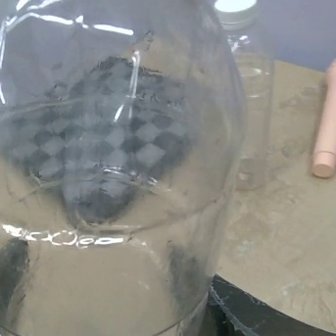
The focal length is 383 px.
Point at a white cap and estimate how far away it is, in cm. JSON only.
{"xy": [237, 7], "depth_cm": 35.0}
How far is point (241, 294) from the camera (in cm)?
9.5
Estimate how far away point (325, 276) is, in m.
0.397
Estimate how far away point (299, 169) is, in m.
0.500
